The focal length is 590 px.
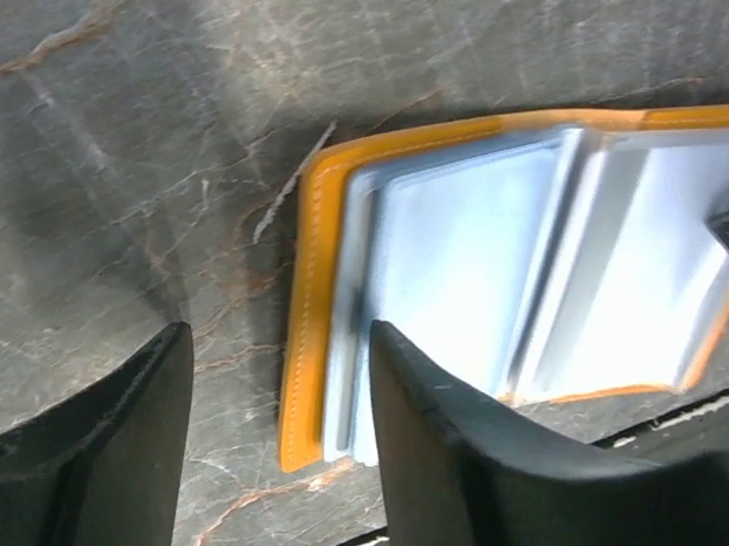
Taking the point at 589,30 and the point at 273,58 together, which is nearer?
the point at 273,58

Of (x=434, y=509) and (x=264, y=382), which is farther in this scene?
(x=264, y=382)

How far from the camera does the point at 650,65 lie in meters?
0.167

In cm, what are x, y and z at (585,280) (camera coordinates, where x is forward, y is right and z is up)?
(18.1, 6.3, -0.2)

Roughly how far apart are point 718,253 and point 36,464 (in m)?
0.198

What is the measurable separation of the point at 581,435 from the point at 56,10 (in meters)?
0.246

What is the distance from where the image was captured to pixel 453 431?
0.274 feet

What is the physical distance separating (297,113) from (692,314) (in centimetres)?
15.0

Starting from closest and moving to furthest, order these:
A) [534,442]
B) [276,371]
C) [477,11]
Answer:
[534,442]
[477,11]
[276,371]

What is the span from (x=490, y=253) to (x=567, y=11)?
0.061 m

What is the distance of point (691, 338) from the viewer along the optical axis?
0.211 meters

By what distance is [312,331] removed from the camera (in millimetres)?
156

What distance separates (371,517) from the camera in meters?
0.234

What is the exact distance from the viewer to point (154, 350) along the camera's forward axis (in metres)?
0.115

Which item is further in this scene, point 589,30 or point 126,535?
point 589,30

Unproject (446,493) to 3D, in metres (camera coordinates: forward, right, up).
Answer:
(0.077, 0.010, -0.028)

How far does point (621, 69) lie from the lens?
0.536 ft

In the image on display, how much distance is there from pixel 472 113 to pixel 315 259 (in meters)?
0.054

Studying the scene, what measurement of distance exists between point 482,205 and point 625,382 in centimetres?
10.2

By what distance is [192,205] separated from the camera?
5.22 inches

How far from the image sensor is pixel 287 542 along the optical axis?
22.1 centimetres

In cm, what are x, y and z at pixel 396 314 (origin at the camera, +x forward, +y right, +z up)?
(15.6, 0.8, -1.1)

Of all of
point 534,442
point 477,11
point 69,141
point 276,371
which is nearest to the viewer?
point 534,442
